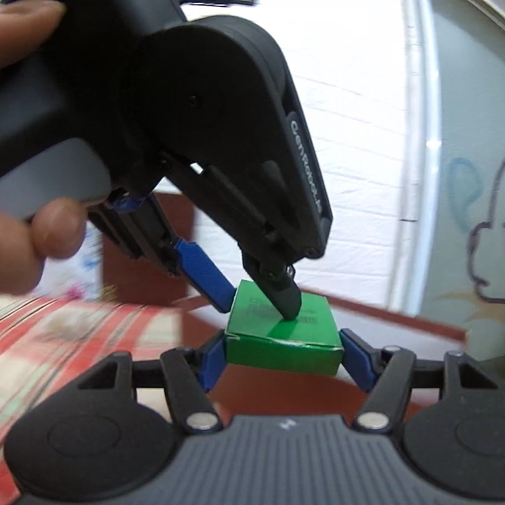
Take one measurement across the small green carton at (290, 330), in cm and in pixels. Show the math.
Physical span ~ 5.3 cm
Endpoints: (228, 320), (339, 338)
Apparent span = sqrt((339 - 228)**2 + (338 - 320)**2) = 112 px
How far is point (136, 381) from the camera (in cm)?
8.1
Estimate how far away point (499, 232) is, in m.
0.759
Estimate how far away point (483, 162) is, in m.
0.703
